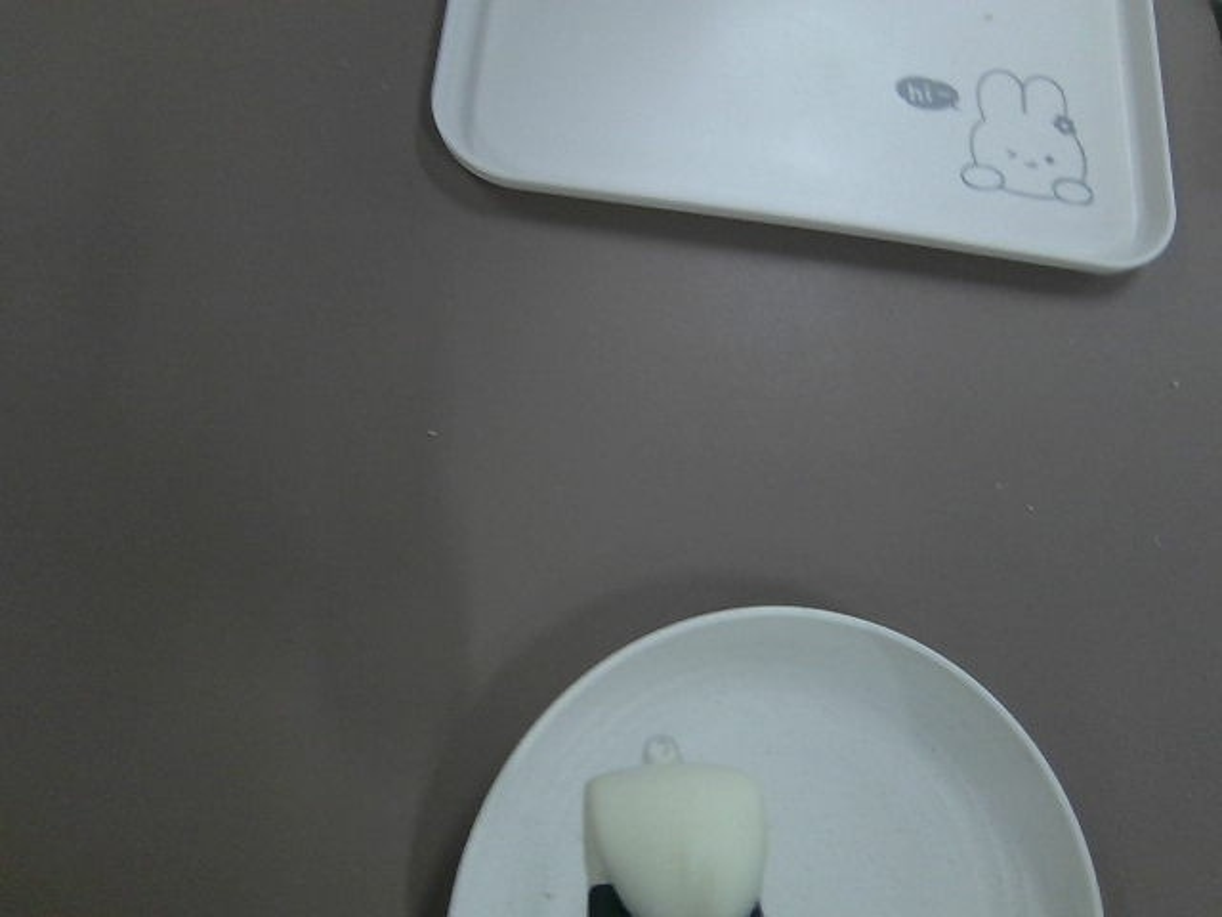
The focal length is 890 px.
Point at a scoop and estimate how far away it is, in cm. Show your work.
Pixel: (676, 835)
Opposite edges: (585, 826), (764, 826)
Span in pixels = 764 - 585 = 179 px
True span ≈ 2.6 cm
Depth = focal length · true span / span in pixels = 890 · 2.6 / 179 = 12.9 cm
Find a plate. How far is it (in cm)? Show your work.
Pixel: (990, 125)
Opposite edges: (442, 135), (1165, 135)
Span in pixels = 1165 - 442 = 723 px
True span ≈ 29.4 cm
Depth = focal length · true span / span in pixels = 890 · 29.4 / 723 = 36.2 cm
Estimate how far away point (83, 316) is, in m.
0.289
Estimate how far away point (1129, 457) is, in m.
0.328
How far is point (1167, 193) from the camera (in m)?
0.356
